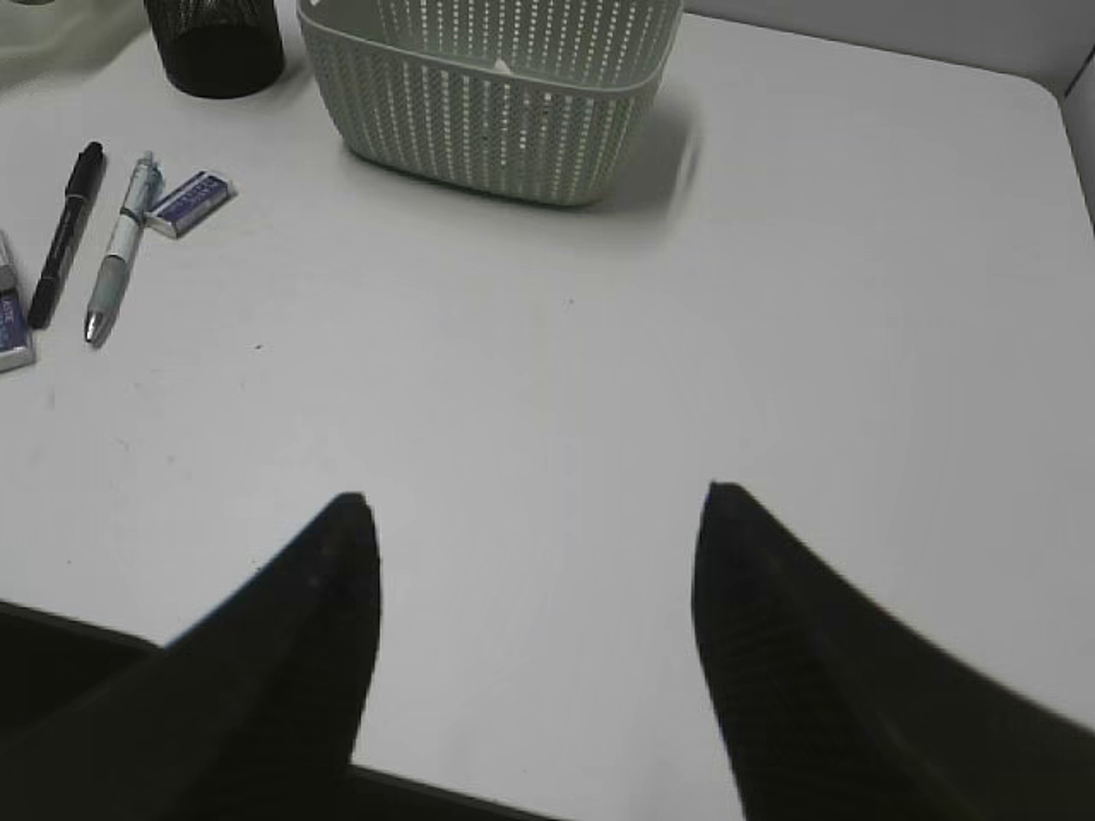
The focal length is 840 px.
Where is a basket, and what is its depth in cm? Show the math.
Pixel: (510, 98)
Endpoints: (325, 102), (651, 102)
Size in the image = 651 - 325 = 326 px
Actual size ≈ 18.6 cm
Distance from the camera = focal length * actual size / size in the image = 840 * 18.6 / 326 = 47.9 cm
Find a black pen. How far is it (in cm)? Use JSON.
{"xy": [81, 187], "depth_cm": 47.0}
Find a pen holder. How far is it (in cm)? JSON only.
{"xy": [218, 47], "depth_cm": 52.5}
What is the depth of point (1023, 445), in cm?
42.3
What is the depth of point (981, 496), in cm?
40.2
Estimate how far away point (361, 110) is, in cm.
47.6
